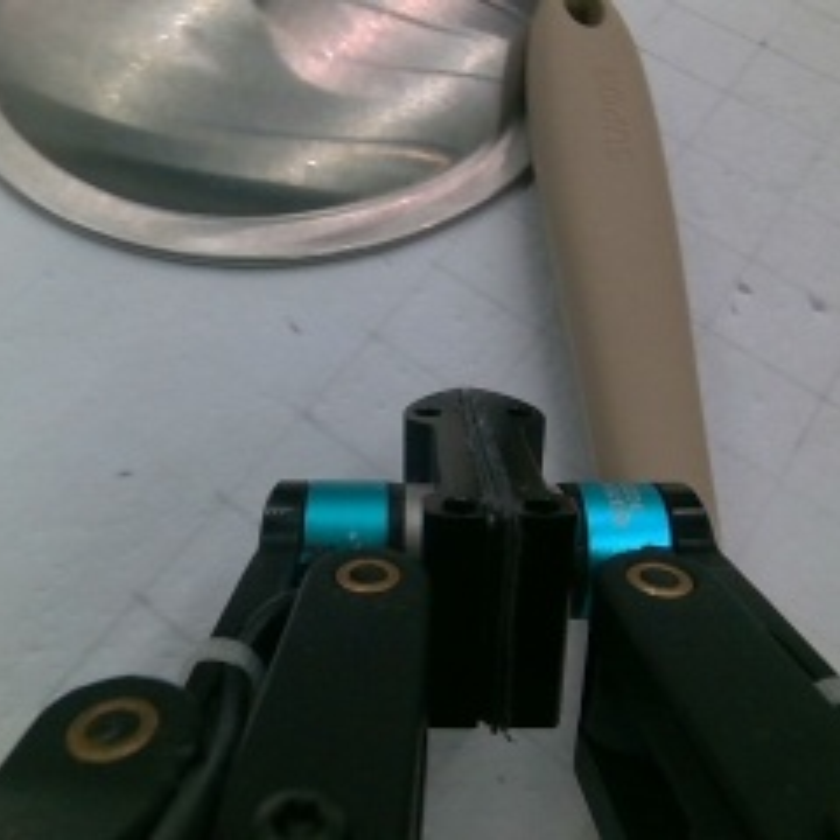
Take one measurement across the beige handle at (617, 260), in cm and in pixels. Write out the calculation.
Physical span ≈ 2.1 cm
Endpoints: (556, 272), (677, 250)
Apparent span = √((677 − 556)² + (272 − 250)²) = 123 px
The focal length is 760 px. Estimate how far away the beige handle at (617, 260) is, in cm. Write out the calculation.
Depth = focal length × physical span ÷ apparent span = 760 × 2.1 ÷ 123 = 13.0 cm
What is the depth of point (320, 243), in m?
0.143
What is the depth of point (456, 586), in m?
0.071
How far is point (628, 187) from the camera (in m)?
0.136
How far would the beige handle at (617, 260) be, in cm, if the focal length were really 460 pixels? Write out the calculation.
Depth = focal length × physical span ÷ apparent span = 460 × 2.1 ÷ 123 = 7.9 cm
